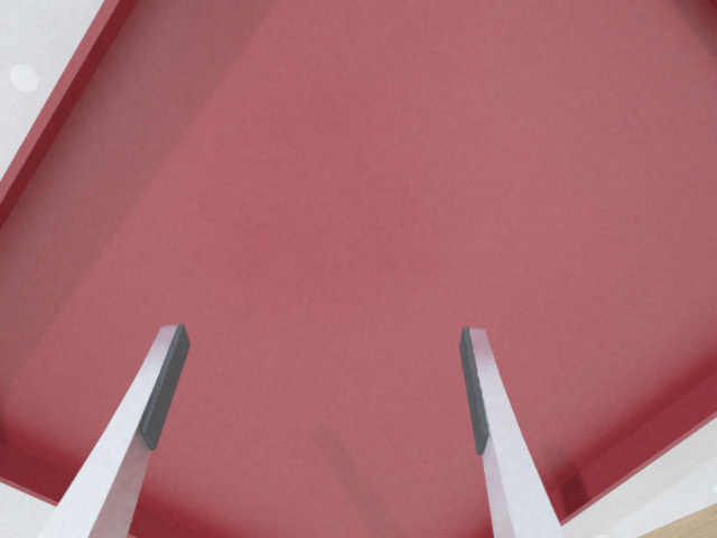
From where the camera stands, is point [546, 62] or the tray at [364, 254] closer?
A) the tray at [364, 254]
B) point [546, 62]
Answer: B
If you measured straight from the tray at [364, 254] to point [337, 83] with a ruler, what would you get?
A) 9.7 cm
B) 2.4 cm
C) 4.8 cm
Answer: C
I need to know which is nearer the camera, point [677, 287] or point [337, 83].
A) point [677, 287]
B) point [337, 83]
Answer: B
Does the camera see point [616, 342] at a greater distance than point [418, 0]?
A) Yes
B) No
Answer: A
what depth is point [357, 336] at
A) 28.9 cm
B) 16.4 cm
C) 51.0 cm
Answer: B
